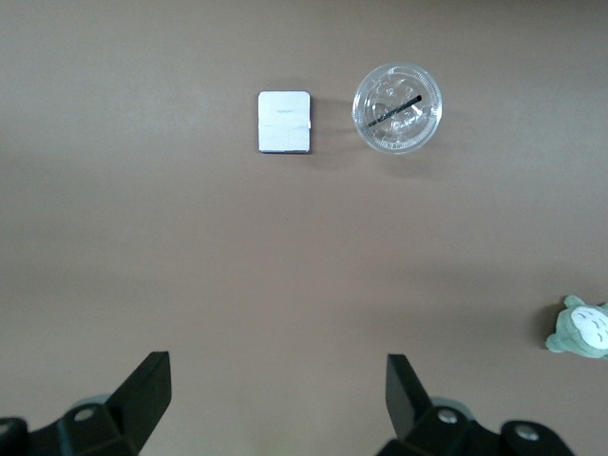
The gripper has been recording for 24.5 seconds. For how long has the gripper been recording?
The gripper has been recording for 24.5 seconds.

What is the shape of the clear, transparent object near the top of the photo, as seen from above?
The clear object appears round when seen from above.

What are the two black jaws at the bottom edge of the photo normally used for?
Gripping and holding objects.

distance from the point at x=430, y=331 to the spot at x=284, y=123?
Approx. 402 mm

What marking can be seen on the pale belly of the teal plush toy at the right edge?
The pale belly bears several small, dark, curved marks.

